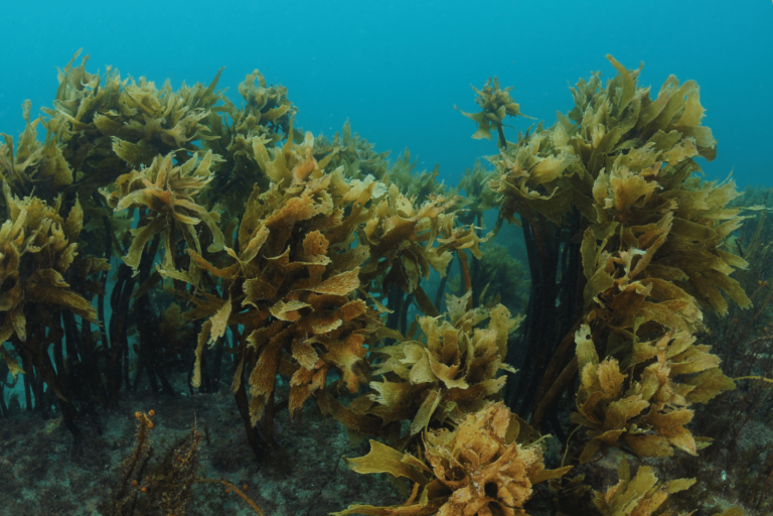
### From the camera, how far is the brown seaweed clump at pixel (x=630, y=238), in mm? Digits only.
984

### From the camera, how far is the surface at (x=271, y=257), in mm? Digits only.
971

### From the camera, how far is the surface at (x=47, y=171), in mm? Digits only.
1262

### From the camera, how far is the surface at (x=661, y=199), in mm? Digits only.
1020

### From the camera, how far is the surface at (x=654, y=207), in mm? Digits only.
1024

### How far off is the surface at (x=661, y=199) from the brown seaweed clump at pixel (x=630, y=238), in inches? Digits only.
5.1

